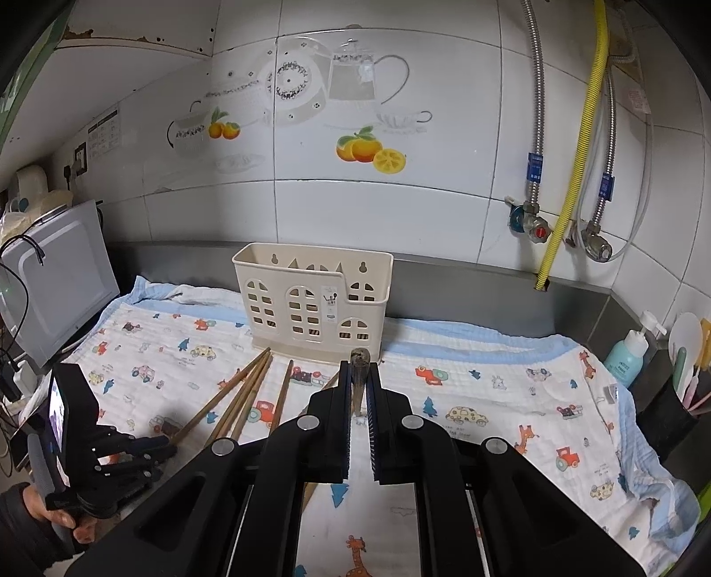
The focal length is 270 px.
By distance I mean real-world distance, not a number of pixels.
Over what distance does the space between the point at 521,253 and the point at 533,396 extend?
8.90 inches

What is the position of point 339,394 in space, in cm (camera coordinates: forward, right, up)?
(9.6, -0.5, -3.4)

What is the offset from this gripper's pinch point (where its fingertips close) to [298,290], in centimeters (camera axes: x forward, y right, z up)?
(18.1, -6.6, 5.0)

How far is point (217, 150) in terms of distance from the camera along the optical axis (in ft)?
1.200

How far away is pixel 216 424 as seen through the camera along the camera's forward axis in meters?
0.270

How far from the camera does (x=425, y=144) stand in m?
0.327

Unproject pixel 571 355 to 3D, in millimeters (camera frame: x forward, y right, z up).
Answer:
(344, 361, -89)

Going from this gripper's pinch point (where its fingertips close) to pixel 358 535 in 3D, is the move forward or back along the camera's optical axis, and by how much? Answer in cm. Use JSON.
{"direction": "forward", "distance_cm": 5.0}

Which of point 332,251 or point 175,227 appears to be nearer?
point 332,251

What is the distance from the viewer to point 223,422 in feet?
0.890

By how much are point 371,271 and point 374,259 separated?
0.017 m

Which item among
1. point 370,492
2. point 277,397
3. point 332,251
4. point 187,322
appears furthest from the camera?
point 187,322

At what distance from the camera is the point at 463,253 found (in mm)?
404

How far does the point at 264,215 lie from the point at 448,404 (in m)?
0.397

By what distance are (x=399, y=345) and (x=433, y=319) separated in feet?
0.280

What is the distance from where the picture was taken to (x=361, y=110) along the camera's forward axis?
31.4 cm

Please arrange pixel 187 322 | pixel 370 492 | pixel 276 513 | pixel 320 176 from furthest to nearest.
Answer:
pixel 187 322, pixel 320 176, pixel 370 492, pixel 276 513

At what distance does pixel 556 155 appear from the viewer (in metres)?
0.282

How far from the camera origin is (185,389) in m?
0.307

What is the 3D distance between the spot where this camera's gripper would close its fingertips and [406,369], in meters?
0.254

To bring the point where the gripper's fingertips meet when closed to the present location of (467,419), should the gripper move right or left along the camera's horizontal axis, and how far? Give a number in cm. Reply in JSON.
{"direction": "right", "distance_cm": 13.5}

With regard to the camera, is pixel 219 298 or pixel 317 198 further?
pixel 219 298

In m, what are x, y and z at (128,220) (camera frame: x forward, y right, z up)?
(0.461, -0.534, 0.193)

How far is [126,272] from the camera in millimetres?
505

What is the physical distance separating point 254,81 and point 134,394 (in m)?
0.500

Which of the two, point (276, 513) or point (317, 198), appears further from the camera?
point (317, 198)

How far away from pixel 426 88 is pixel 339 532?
0.523m
